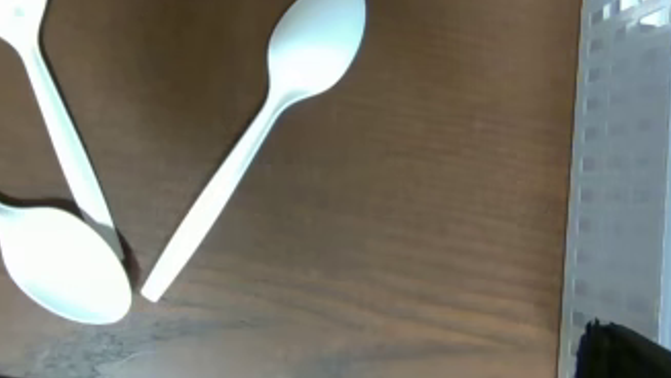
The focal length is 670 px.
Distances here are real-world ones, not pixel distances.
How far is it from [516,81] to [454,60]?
3.1 centimetres

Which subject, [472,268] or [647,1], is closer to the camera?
[647,1]

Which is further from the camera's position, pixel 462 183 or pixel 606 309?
pixel 462 183

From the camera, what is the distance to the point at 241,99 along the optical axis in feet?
0.97

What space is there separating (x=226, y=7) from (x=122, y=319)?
0.477ft

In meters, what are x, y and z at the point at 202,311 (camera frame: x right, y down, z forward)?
(-0.059, 0.053, 0.292)

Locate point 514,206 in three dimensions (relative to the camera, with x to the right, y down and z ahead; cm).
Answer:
(8.1, 0.7, 32.1)

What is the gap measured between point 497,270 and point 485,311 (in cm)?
1.9

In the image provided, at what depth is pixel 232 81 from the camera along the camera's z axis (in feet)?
0.97

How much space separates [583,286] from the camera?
0.31 m

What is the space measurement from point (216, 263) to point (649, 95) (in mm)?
186

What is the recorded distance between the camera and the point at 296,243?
30.1cm

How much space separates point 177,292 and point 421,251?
11.1cm

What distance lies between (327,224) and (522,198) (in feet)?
0.30

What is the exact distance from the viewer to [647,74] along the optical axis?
26.4cm

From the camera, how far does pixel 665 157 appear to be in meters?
0.25

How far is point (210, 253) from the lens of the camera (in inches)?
11.53

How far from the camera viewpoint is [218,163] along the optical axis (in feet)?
0.96

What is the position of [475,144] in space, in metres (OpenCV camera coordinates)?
(0.064, -0.021, 0.317)

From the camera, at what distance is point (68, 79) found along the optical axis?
0.28m

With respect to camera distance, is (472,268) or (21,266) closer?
(21,266)
